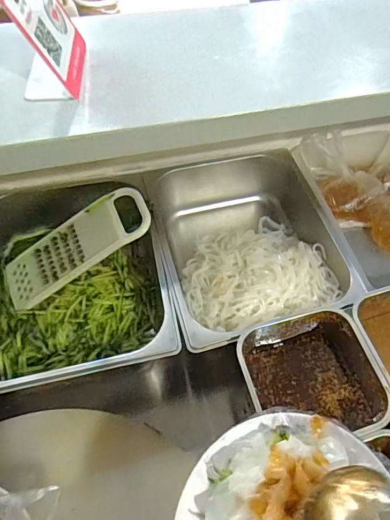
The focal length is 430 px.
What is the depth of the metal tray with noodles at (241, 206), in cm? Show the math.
Edge pixels: (165, 270), (326, 217)
Actual span: about 27.0 cm
Apparent span = sqrt((326 - 165)^2 + (270 - 217)^2) = 169 px
Distance from the camera = focal length * actual span / apparent span = 430 * 27.0 / 169 = 68.7 cm
